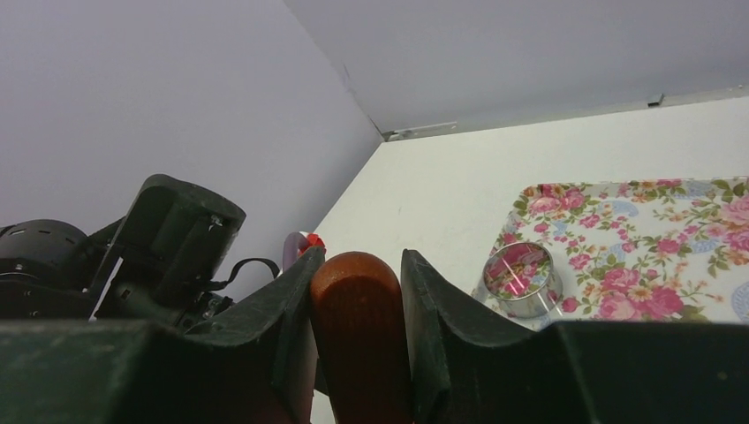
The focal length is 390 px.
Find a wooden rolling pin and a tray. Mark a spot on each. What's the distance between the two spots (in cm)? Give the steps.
Wooden rolling pin: at (357, 302), depth ~ 10.1 cm
Tray: at (646, 238), depth ~ 35.4 cm
Offset in the image plane ~ 26.0 cm
Depth offset = 35.4 - 10.1 = 25.3 cm
Straight-line distance = sqrt(offset in the image plane**2 + depth offset**2) = sqrt(26.0**2 + 25.3**2) = 36.3 cm
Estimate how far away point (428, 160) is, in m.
0.687
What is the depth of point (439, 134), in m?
0.757
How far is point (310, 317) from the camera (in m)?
0.105
